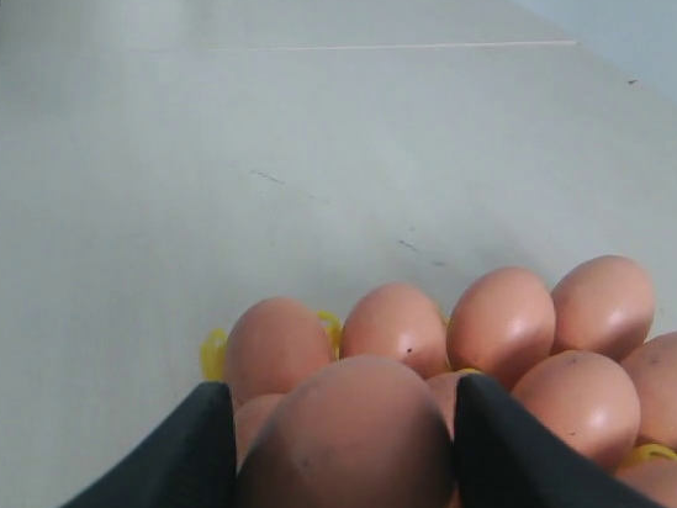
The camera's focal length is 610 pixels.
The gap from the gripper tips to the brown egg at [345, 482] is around 2.2cm.
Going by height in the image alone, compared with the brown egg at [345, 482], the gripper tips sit higher.
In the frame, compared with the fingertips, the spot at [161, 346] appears higher.
